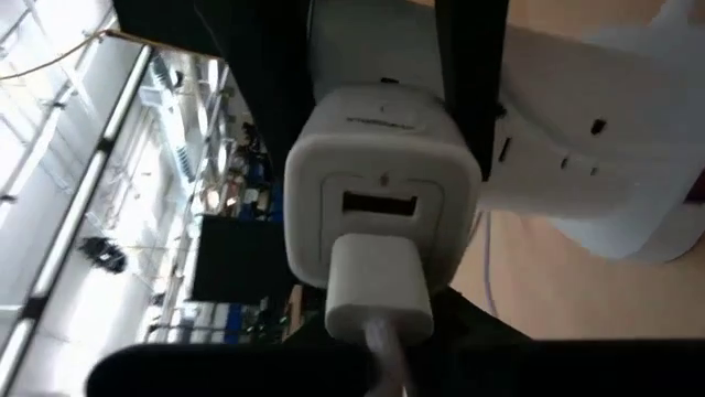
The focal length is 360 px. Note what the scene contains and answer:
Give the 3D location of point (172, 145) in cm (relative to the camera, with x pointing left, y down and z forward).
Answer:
(221.6, -69.5, 430.6)

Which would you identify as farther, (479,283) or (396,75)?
(479,283)

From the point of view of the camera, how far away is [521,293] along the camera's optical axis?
0.700ft

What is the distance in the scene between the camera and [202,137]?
4.37m

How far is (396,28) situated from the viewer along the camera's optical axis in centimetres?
9.6

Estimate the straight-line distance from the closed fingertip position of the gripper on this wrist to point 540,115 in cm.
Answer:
6.8

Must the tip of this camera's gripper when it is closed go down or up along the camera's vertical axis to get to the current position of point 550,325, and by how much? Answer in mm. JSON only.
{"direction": "down", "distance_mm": 47}

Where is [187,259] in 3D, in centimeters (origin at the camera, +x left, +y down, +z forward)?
(202.6, 69.4, 430.4)

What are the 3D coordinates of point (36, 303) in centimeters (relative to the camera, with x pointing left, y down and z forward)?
(236.9, 75.5, 262.9)

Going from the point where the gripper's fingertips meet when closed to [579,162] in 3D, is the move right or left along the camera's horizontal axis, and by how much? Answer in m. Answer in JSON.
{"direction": "right", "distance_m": 0.067}

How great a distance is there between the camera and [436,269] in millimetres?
83

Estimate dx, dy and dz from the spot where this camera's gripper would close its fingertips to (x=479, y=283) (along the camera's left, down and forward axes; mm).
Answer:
(-80, 40, 148)

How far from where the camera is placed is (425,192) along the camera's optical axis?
75 mm

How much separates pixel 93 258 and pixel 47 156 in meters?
1.06

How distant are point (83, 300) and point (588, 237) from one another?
4.21m

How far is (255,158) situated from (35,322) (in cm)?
206.6

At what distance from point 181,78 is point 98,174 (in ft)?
5.84

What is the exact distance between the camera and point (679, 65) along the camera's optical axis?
131 mm

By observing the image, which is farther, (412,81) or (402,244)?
(412,81)

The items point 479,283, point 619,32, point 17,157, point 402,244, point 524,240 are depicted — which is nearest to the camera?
point 402,244

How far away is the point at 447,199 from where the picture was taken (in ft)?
0.25

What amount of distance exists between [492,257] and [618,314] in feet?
0.32

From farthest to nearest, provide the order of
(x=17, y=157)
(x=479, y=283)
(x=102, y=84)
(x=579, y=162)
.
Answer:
1. (x=102, y=84)
2. (x=17, y=157)
3. (x=479, y=283)
4. (x=579, y=162)

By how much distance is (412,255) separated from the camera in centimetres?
7.6

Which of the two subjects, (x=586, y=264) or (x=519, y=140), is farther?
(x=586, y=264)

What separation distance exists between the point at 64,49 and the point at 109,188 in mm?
1277

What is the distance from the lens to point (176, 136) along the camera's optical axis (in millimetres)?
4297
